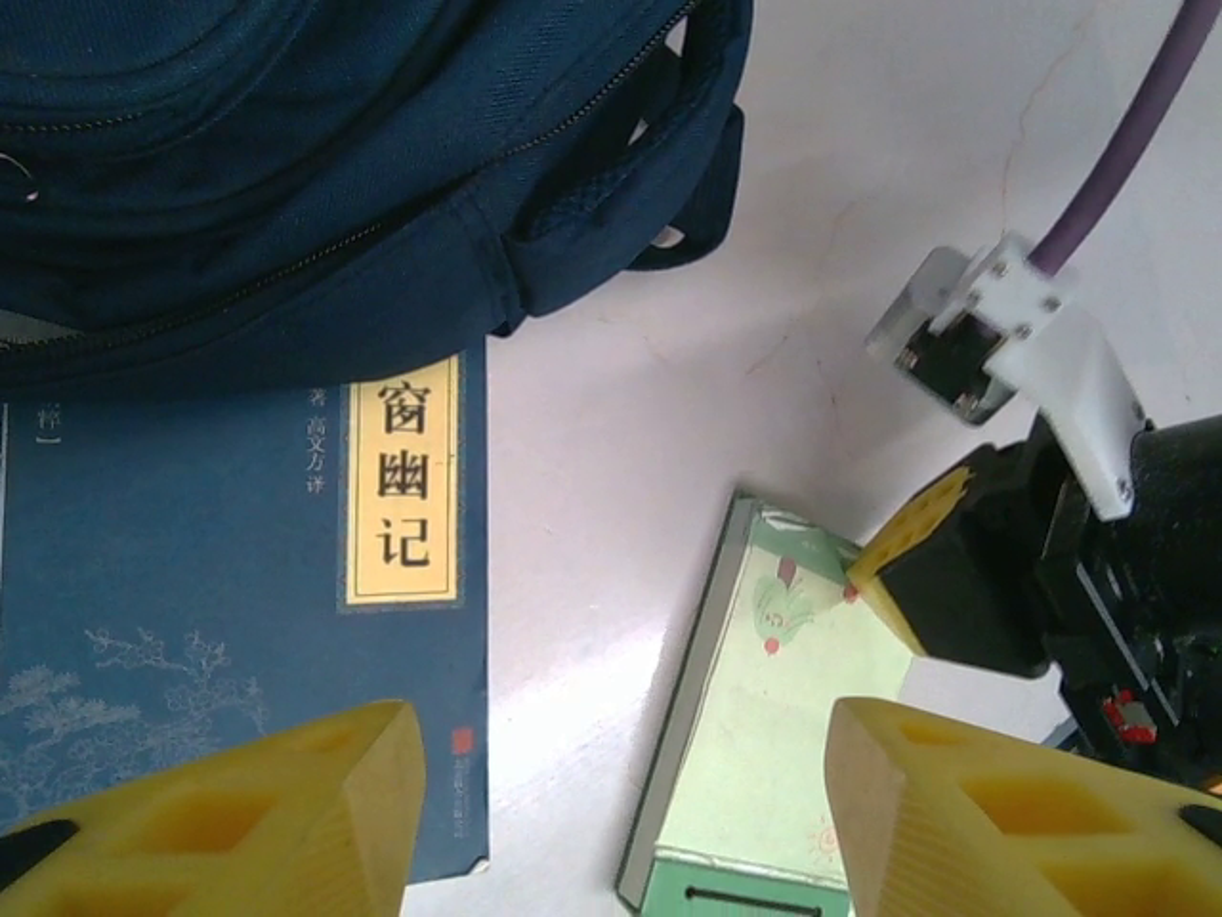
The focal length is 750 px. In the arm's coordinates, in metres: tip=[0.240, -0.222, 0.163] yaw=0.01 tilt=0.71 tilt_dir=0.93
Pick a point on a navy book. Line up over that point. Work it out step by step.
Navy book: pixel (210, 612)
Where the gripper would land: (408, 612)
Offset right in the image: about -0.050 m
Offset up in the image: about 0.002 m
Image right, in the arm's axes = (cos(yaw), sin(yaw)) = (cos(0.01), sin(0.01)) = (1.000, 0.010)
Image up, in the arm's axes = (-sin(yaw), cos(yaw)) = (-0.010, 1.000)
Move = offset right * image right + offset up * image up = -0.050 * (1.000, 0.010) + 0.002 * (-0.010, 1.000) = (-0.050, 0.002) m
Goal = tip + move = (0.240, -0.222) + (-0.050, 0.002) = (0.190, -0.220) m
Length of the move = sqrt((-0.050)^2 + 0.002^2) = 0.050 m
Already lined up (within 0.02 m)? 0.050 >= 0.02, so no
